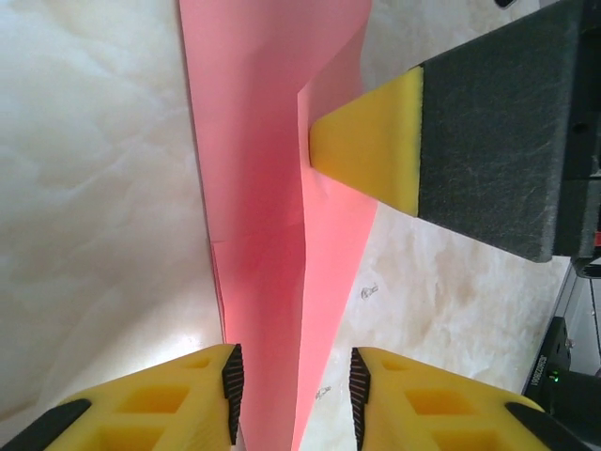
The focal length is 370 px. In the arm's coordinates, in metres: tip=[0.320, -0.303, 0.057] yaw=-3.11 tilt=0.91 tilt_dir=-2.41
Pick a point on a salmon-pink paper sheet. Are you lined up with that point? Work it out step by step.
Salmon-pink paper sheet: at (274, 63)
Where the gripper would land, going straight down: (209, 338)
Error right in the image ~ 0.023 m
Error up in the image ~ 0.103 m
Image right, in the arm's axes = (cos(yaw), sin(yaw)) = (cos(-3.11), sin(-3.11)) = (-1.000, -0.032)
Image up, in the arm's axes = (-sin(yaw), cos(yaw)) = (0.032, -1.000)
Move = error right * image right + error up * image up = 0.023 * (-1.000, -0.032) + 0.103 * (0.032, -1.000) = (-0.020, -0.104) m
New position = tip + move = (0.320, -0.303) + (-0.020, -0.104) = (0.300, -0.407) m
Length of the move = sqrt((-0.020)**2 + (-0.104)**2) = 0.106 m
Lined up (within 0.02 m)? 0.106 >= 0.02, so no
